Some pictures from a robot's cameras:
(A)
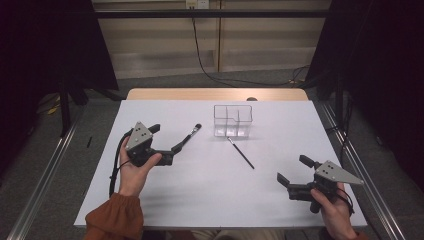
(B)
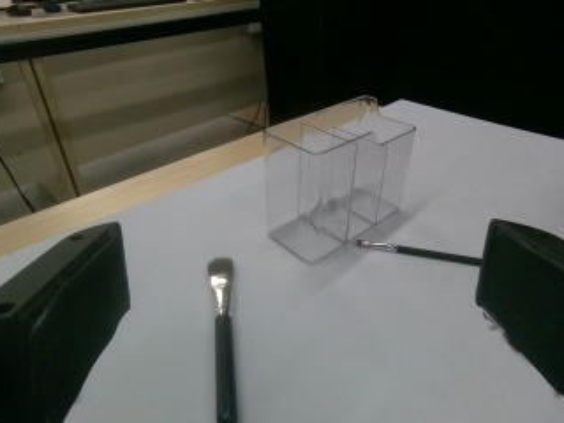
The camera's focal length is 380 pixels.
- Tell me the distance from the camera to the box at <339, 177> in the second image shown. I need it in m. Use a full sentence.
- The range from the camera to the box at <339, 177> in the second image shown is 0.283 meters.
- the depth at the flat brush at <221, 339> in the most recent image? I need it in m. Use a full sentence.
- The camera sees the flat brush at <221, 339> in the most recent image at a depth of 0.244 meters.
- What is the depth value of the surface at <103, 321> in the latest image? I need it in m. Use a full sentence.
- From where the picture was taken, the surface at <103, 321> in the latest image is about 0.078 meters away.
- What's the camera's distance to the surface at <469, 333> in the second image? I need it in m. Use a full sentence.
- The surface at <469, 333> in the second image sits 0.258 meters from the camera.
